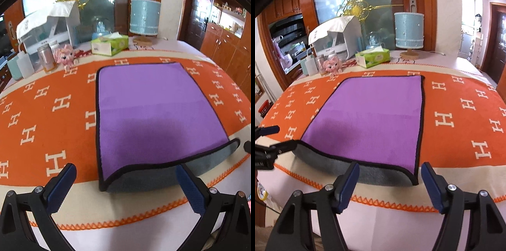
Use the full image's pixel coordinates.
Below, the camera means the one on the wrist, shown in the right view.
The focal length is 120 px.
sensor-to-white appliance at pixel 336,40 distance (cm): 52
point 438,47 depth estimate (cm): 55
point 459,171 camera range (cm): 17
